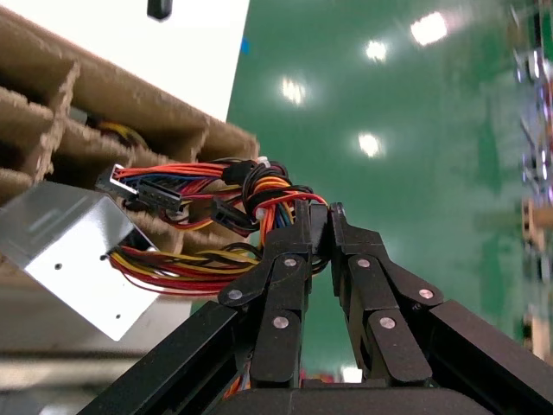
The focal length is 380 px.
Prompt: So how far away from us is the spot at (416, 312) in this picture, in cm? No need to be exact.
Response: 10 centimeters or so.

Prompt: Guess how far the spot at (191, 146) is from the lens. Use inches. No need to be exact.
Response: Its depth is about 23 inches.

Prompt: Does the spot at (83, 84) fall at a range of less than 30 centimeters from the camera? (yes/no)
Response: no

